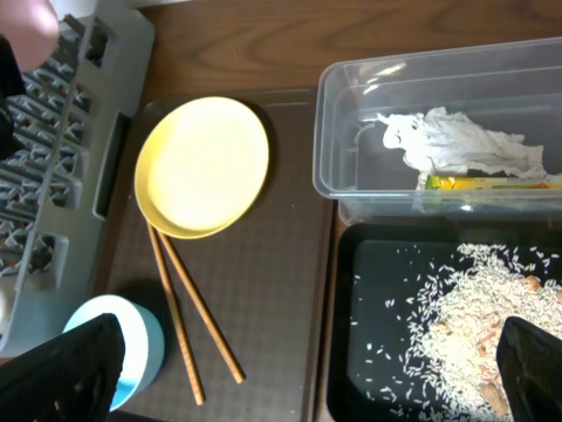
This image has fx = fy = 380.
Give me the range from the camera to pixel x=458, y=247. Give it in metres.
Answer: 0.364 m
Does pixel x=460, y=291 fall at a range of less than 0.2 m from the camera?
Answer: no
Please report the distance between the lens and pixel x=481, y=217. Give it in metres.
Answer: 0.354 m
Is it more than 0.2 m from the camera to pixel x=1, y=32?
Answer: yes
Pixel x=281, y=376 vs pixel x=519, y=301: is the first one nearer the camera?
Answer: no
Give me the range from the camera to pixel x=333, y=150. Give it in metres.
Answer: 0.354 m
Taking depth into account, what's the distance between pixel x=519, y=301 and pixel x=458, y=247 in metres?
Answer: 0.071 m
